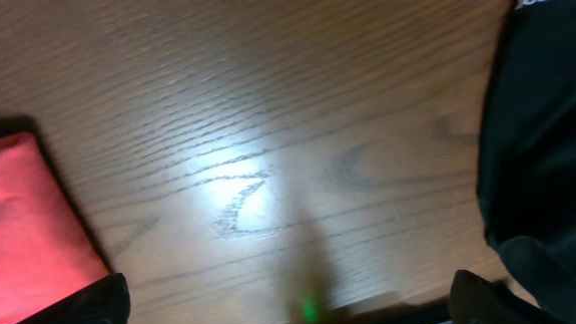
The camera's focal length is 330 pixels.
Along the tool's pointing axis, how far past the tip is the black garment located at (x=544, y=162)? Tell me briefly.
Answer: The black garment located at (x=544, y=162): 13.2cm.
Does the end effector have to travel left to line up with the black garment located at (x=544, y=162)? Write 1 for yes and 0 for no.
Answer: 0
